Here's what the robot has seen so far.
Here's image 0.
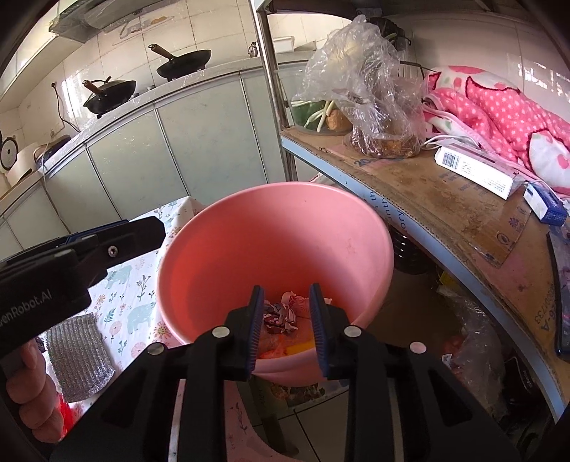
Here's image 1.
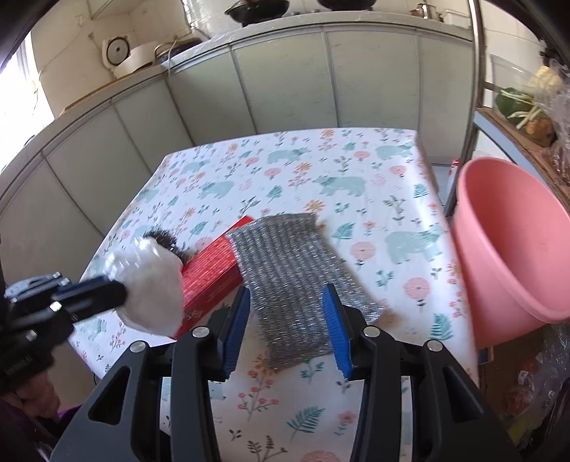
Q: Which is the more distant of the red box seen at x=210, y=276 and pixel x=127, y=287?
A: red box seen at x=210, y=276
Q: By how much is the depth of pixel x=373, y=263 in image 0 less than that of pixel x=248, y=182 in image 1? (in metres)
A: 0.095
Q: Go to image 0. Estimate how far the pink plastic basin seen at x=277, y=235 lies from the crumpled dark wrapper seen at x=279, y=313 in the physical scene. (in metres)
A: 0.131
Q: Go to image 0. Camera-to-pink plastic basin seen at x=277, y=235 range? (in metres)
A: 0.310
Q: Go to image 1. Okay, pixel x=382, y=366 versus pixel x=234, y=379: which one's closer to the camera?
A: pixel x=382, y=366
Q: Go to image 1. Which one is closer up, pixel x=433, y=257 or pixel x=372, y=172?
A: pixel x=433, y=257
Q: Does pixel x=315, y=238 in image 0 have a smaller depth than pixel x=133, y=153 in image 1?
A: yep
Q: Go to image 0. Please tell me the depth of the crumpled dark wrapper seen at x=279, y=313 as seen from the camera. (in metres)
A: 0.339
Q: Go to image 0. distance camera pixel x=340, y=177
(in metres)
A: 0.336
